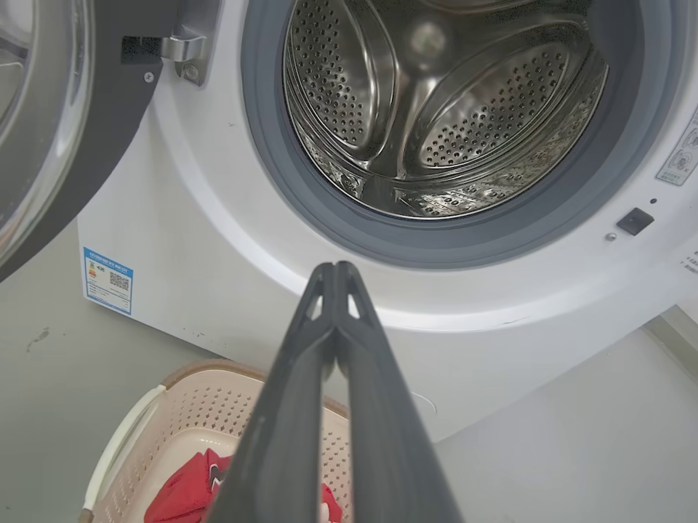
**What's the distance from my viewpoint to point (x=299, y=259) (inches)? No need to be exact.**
17

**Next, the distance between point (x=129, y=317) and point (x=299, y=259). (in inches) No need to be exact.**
12

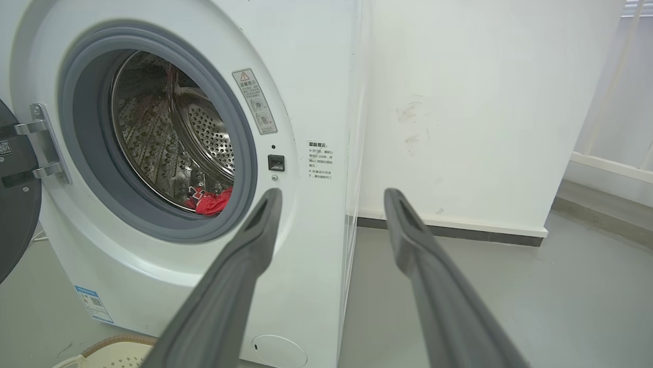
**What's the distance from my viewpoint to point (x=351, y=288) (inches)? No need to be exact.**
31

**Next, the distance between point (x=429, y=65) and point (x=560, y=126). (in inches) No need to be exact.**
18

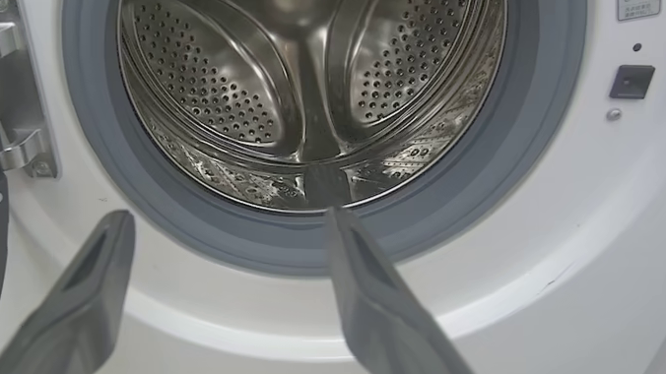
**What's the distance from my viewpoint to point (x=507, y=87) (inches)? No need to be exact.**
15

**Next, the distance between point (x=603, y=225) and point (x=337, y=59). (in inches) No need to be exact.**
17

